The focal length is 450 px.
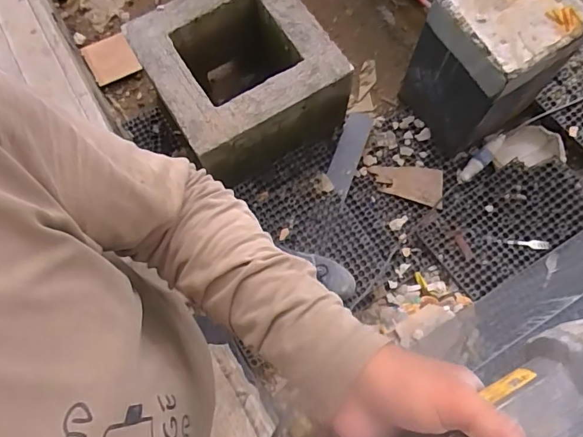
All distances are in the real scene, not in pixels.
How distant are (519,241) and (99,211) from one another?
1.385m

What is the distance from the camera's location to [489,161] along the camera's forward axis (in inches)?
57.52

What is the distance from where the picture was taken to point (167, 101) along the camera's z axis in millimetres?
1222

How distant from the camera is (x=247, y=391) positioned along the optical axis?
1105 millimetres

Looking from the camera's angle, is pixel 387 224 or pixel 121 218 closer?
pixel 121 218

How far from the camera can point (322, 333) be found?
0.302 metres

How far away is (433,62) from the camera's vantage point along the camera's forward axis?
4.363 ft

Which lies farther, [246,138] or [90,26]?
[90,26]

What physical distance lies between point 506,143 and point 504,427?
1.400 m

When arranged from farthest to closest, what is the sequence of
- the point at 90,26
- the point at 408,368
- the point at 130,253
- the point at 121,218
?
the point at 90,26, the point at 130,253, the point at 121,218, the point at 408,368

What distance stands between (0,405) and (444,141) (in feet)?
4.956

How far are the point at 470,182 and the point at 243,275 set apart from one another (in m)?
1.308

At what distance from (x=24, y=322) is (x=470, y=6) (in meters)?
1.243

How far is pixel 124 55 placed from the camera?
5.435 feet

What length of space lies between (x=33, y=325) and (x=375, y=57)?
1703 mm

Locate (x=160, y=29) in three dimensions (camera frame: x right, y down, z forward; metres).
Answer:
(-0.381, -0.551, 1.266)

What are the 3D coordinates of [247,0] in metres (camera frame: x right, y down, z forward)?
(-0.133, -0.660, 1.316)

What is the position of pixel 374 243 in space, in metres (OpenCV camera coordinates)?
(0.261, 0.075, 1.451)

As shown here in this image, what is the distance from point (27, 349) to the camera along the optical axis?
21.0 cm

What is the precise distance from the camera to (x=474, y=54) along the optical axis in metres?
1.149

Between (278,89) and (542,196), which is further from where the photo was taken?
(542,196)

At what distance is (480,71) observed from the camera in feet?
3.840

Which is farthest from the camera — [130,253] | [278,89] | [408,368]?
[278,89]
